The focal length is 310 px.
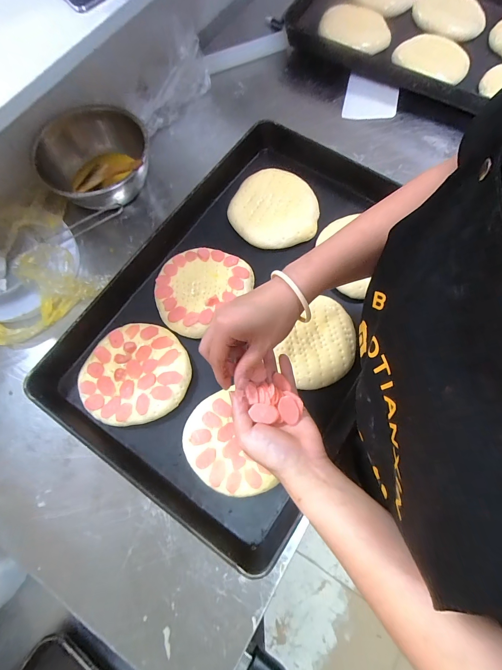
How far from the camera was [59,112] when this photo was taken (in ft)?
1.689

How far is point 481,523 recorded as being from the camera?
0.144 metres

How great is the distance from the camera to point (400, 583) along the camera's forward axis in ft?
0.748

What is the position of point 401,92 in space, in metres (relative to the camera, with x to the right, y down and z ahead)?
(0.307, -0.494, 0.631)

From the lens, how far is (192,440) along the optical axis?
0.418 meters

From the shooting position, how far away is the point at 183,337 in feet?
1.574

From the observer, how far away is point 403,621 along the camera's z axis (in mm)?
222

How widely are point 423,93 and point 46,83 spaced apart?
2.230 ft

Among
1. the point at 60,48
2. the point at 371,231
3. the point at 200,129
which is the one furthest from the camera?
the point at 200,129

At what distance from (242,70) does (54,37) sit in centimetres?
39.4

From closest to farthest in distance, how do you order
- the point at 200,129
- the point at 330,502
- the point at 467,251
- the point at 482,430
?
the point at 482,430, the point at 467,251, the point at 330,502, the point at 200,129

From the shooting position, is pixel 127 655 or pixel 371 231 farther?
pixel 127 655

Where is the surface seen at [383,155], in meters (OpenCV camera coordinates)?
(0.263, -0.354, 0.610)

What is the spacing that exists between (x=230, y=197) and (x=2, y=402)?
49.6 centimetres

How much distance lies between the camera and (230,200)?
1.816ft

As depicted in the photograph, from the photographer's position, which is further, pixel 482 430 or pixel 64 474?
pixel 64 474

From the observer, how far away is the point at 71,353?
0.459 metres

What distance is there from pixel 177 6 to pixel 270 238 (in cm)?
38.0

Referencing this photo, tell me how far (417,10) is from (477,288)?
40.32 inches

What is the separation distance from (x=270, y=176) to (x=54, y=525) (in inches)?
24.82

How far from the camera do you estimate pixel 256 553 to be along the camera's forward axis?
384 millimetres

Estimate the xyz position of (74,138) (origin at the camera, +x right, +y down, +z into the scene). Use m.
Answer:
(-0.311, -0.346, 0.545)

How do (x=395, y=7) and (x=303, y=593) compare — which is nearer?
(x=395, y=7)
